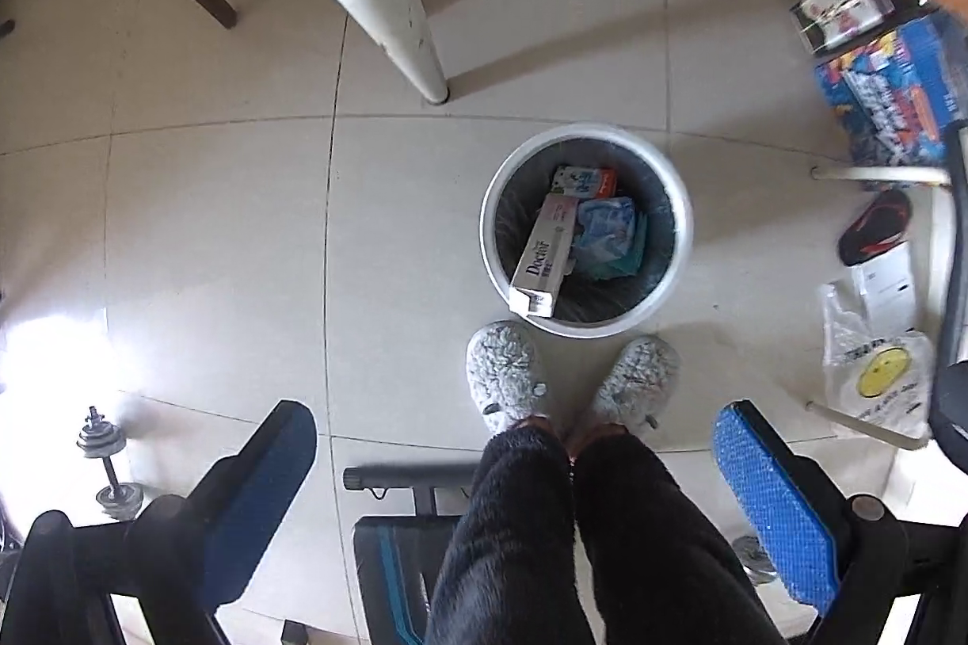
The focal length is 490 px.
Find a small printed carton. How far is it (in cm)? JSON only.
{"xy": [582, 181], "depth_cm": 66.9}
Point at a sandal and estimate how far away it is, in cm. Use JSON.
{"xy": [876, 223], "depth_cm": 80.8}
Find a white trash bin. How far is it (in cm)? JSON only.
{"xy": [676, 230], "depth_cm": 56.5}
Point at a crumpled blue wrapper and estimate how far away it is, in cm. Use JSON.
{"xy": [611, 227], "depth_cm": 62.5}
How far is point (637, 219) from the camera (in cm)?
64.1
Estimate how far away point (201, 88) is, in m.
0.797
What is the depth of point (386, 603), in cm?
73.8
